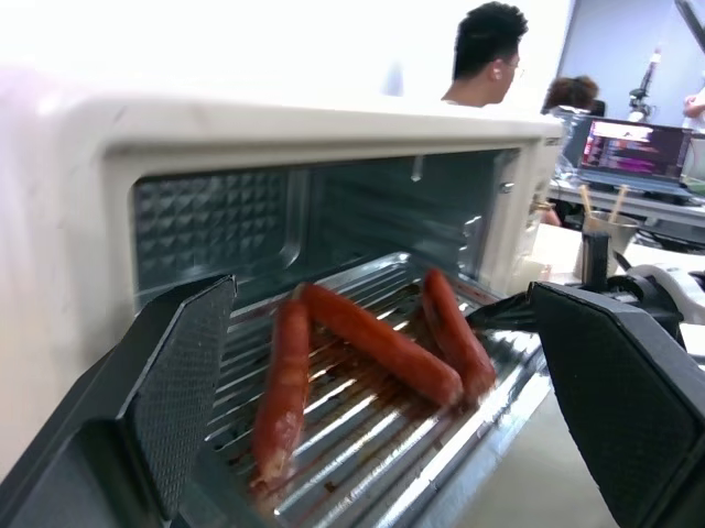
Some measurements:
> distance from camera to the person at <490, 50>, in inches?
45 inches from the camera.
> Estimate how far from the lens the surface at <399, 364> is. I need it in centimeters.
Roughly 22 centimeters from the viewpoint.
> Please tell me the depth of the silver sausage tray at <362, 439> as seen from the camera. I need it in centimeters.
About 19 centimeters from the camera.
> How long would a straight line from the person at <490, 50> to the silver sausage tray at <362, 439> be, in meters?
Best guess: 1.21 meters.
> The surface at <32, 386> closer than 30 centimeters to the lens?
yep
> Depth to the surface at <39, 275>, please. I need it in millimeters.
Roughly 89 millimeters.
